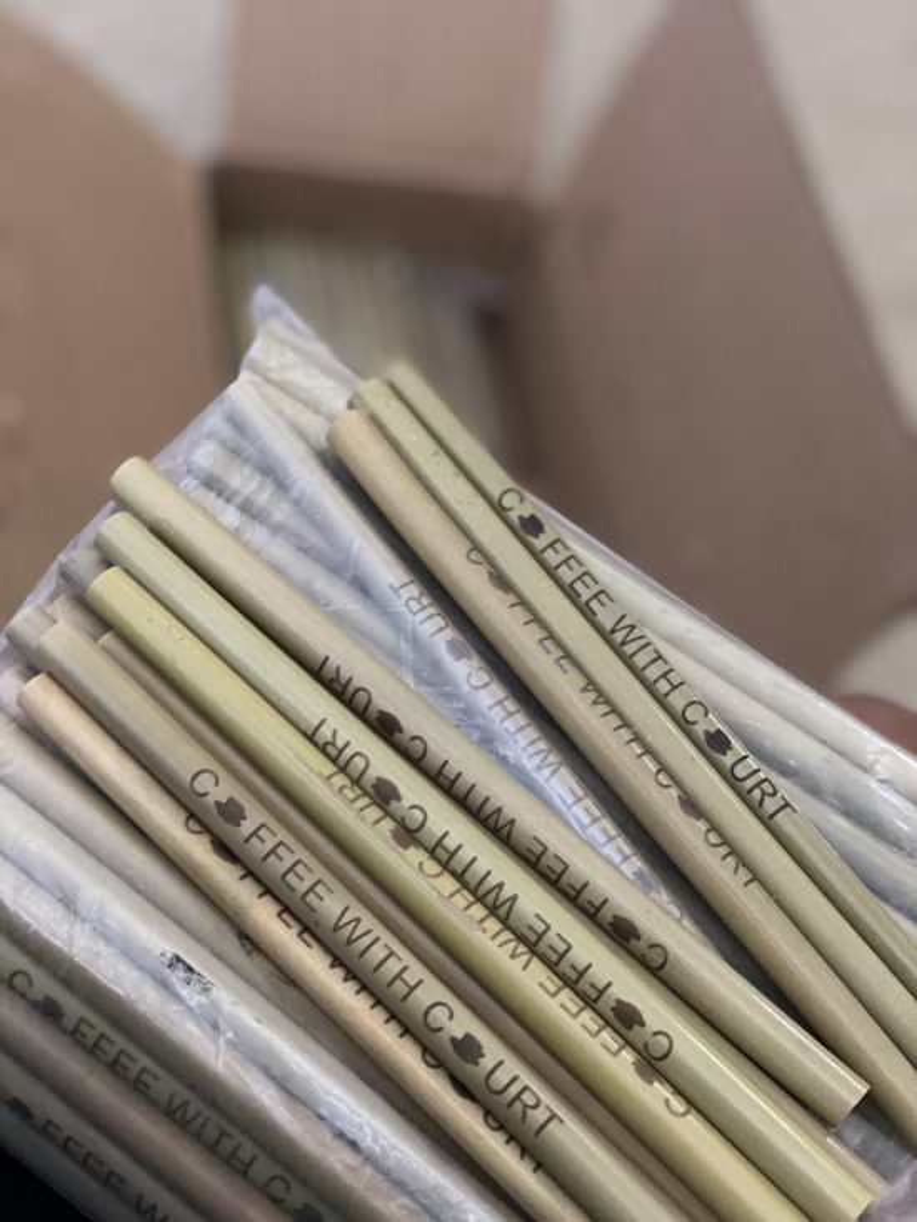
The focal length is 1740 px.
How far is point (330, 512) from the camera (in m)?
0.377
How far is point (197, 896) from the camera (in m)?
0.341
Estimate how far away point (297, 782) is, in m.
0.342
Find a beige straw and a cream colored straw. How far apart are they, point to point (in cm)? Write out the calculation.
Beige straw: at (504, 812), depth ≈ 34.7 cm
Cream colored straw: at (477, 862), depth ≈ 34.0 cm
Difference in the image plane ≈ 1.0 cm
Depth difference = 34.7 − 34.0 = 0.7 cm
Distance = √(difference in the image plane² + depth difference²) = √(1.0² + 0.7²) = 1.2 cm
